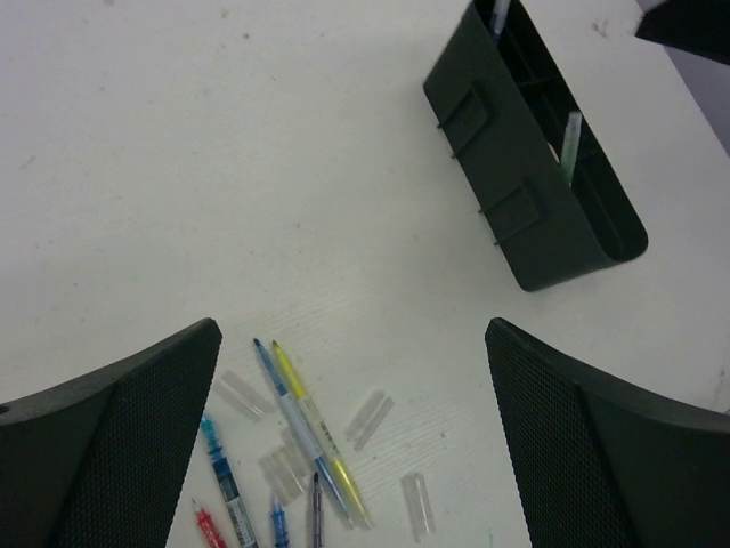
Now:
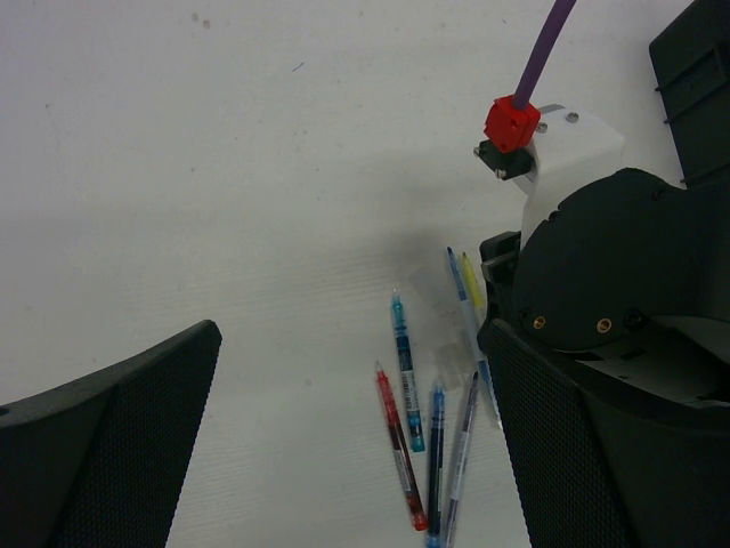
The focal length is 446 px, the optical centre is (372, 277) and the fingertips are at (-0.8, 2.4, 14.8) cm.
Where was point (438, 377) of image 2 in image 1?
[273, 492]
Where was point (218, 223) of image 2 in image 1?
out of view
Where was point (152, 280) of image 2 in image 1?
out of view
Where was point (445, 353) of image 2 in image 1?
[275, 460]
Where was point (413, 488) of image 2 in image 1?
out of view
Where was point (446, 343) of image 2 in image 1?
[273, 449]
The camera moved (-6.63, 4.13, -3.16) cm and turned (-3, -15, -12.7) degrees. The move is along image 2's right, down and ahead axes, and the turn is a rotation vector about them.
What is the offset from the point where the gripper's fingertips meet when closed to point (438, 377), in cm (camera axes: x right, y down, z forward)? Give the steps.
Same point in image 1: (273, 492)
Lens distortion: small
Without the rotation = (273, 492) rotated by (3, 15, 12.7) degrees = (352, 444)
Parallax in x = 352 − 438 = -86 px
Pixels from centre = 352 − 372 = -20 px
Depth = (focal length × move right − pixels from centre × move ahead) ÷ parallax = (446 × (-6.63) − (-20) × (-3.16)) ÷ (-86) = (-2956.98 − 63.2) ÷ (-86) = -3020.18 ÷ (-86) = 35.1 cm
Right of the camera = (x − centre x) × depth ÷ focal length = (438 − 372) × 35.1 ÷ 446 = 5.2 cm
Down from the camera = (y − centre y) × depth ÷ focal length = (377 − 277) × 35.1 ÷ 446 = 7.9 cm
Offset = (right, down, depth) − fingertips = (5.2, 7.9, 35.1) − (-0.8, 2.4, 14.8) = (6.0, 5.5, 20.3) cm
Between the fingers? no
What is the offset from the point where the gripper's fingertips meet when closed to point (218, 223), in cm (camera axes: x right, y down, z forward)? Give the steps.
Same point in image 1: out of view, so can't triangulate
Depth by eye ≈ 34.6 cm
Right of the camera = (x − centre x) × depth ÷ focal length = (218 − 372) × 34.6 ÷ 446 = -11.9 cm
Down from the camera = (y − centre y) × depth ÷ focal length = (223 − 277) × 34.6 ÷ 446 = -4.2 cm
Offset = (right, down, depth) − fingertips = (-11.9, -4.2, 34.6) − (-0.8, 2.4, 14.8) = (-11.1, -6.6, 19.8) cm
Between the fingers? no
